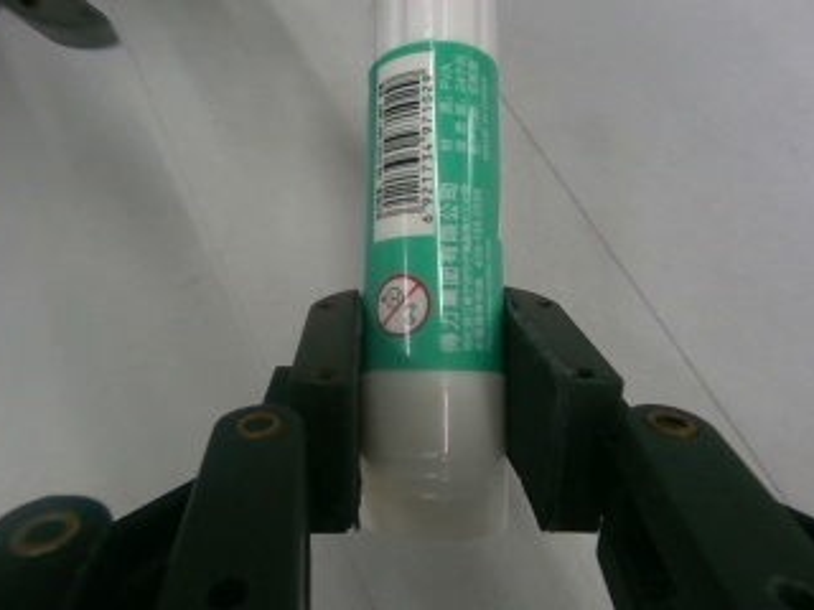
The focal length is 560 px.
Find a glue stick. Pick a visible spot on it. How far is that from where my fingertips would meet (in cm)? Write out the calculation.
Where the fingertips would meet: pixel (424, 336), depth ≈ 11.2 cm
Glue stick: pixel (431, 288), depth ≈ 7.6 cm
Forward = object depth − fingertip depth = 7.6 − 11.2 = -3.6 cm
Right of the fingertips ≈ -0.2 cm
Down from the fingertips ≈ -0.9 cm
Straight-line distance = √(forward² + right² + down²) = √((-3.6)² + (-0.2)² + (-0.9)²) = 3.7 cm
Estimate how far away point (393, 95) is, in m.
0.081
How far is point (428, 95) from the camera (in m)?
0.079
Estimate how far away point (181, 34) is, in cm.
17.8
